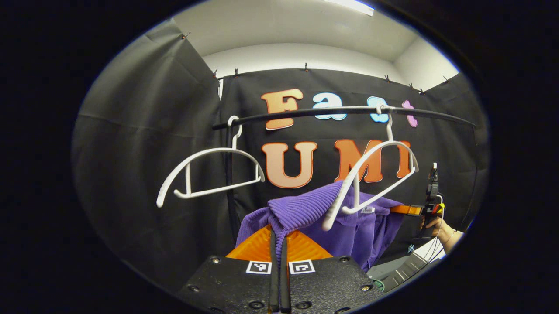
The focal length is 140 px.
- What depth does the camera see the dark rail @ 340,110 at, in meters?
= 0.239
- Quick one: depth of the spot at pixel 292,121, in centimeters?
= 77.5
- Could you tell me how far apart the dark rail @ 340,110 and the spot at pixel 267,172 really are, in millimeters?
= 610
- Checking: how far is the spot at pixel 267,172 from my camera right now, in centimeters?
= 78.9
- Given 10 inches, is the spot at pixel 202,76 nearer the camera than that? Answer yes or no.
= no
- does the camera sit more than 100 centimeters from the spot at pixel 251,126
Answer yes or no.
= no
